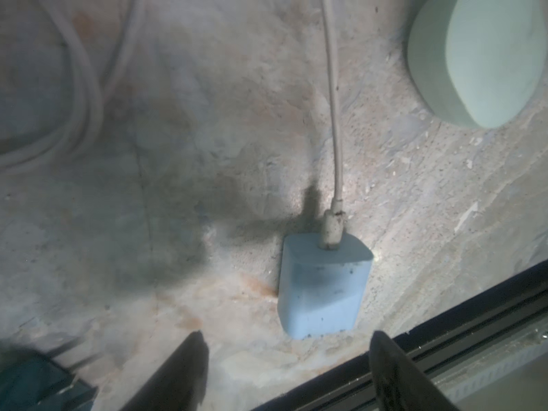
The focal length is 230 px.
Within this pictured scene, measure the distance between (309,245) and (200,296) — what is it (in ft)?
0.217

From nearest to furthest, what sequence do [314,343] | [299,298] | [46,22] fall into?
[46,22]
[299,298]
[314,343]

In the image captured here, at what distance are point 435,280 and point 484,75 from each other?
0.138m

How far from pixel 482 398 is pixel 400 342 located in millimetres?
191

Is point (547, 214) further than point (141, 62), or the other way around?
point (547, 214)

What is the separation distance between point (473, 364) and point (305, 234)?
0.247m

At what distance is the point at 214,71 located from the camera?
0.091m

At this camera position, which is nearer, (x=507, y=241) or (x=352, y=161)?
(x=352, y=161)

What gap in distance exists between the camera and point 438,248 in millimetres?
156

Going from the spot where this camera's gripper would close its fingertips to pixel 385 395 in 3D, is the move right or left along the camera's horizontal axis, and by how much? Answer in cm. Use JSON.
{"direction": "right", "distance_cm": 3.4}

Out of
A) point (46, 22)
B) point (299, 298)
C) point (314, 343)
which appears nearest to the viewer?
point (46, 22)

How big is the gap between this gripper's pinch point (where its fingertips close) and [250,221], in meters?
0.053

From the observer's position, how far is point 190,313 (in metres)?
0.132

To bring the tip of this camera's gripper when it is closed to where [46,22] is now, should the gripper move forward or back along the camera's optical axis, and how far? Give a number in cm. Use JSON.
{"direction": "back", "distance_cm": 1.7}

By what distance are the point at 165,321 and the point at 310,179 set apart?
0.108 m

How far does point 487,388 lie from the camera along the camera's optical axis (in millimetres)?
252

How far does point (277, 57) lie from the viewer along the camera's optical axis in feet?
0.305

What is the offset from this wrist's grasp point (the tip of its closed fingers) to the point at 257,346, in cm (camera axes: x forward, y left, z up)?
(6.0, 1.6, -3.6)

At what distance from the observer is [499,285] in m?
0.193

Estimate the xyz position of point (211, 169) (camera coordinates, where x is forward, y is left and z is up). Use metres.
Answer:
(0.104, 0.027, 0.015)

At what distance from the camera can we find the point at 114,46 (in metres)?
0.082

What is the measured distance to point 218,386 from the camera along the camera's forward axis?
16.1 cm

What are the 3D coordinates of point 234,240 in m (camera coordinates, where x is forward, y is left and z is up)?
(0.120, 0.020, -0.017)

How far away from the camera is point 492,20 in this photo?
0.260ft

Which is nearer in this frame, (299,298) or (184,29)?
(184,29)

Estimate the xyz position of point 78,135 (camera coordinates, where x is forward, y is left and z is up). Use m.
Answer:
(0.090, 0.072, 0.024)

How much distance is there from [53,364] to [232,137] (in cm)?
13.4
